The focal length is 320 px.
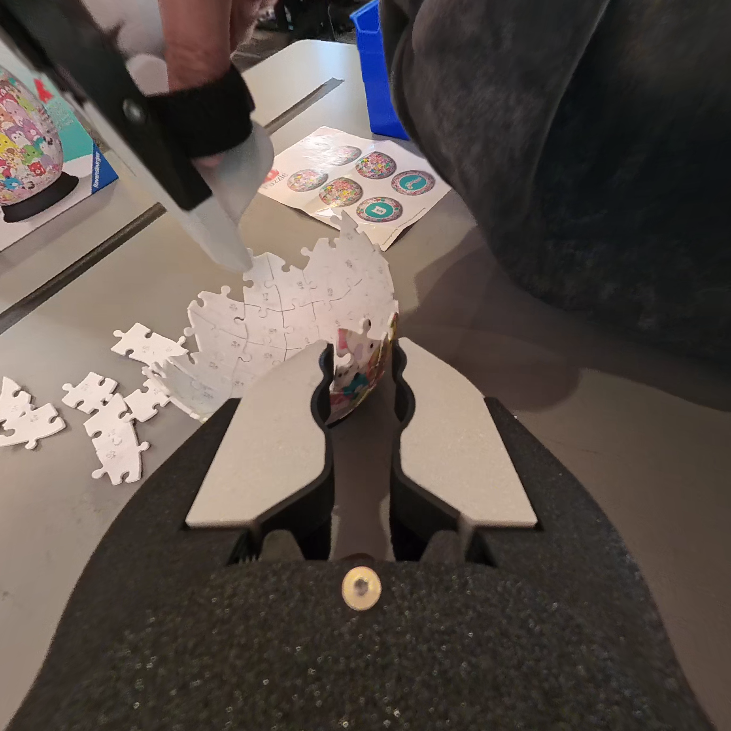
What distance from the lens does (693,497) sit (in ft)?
0.564

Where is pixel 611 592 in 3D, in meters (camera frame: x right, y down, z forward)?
(0.040, 0.037, 0.052)

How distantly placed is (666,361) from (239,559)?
276mm

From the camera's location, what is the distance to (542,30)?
111mm

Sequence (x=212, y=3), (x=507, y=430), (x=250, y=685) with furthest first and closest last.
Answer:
(x=212, y=3) > (x=507, y=430) > (x=250, y=685)

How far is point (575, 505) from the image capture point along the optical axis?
0.213 feet

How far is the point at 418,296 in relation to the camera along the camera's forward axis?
259 mm

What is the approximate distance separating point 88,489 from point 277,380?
7.37 inches

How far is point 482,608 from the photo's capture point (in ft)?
0.153

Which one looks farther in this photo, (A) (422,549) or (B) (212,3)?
(A) (422,549)

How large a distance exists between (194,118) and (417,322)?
0.173m

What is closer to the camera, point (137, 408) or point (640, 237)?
point (640, 237)

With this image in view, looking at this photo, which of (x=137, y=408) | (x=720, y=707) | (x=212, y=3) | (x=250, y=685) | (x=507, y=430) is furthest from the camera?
(x=137, y=408)

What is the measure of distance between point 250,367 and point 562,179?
0.642ft

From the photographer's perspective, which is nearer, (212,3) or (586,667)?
(586,667)

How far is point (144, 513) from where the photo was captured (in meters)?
0.063

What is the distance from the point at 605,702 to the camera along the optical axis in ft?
0.126

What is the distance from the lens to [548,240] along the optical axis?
0.181m

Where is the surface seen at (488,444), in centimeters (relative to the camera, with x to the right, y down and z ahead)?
(3.0, 2.0, 7.8)

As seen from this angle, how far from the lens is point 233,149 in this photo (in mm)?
144

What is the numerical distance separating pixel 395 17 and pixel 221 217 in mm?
138

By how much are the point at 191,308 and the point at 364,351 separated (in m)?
0.121

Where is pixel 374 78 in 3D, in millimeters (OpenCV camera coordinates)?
(10, -307, 342)
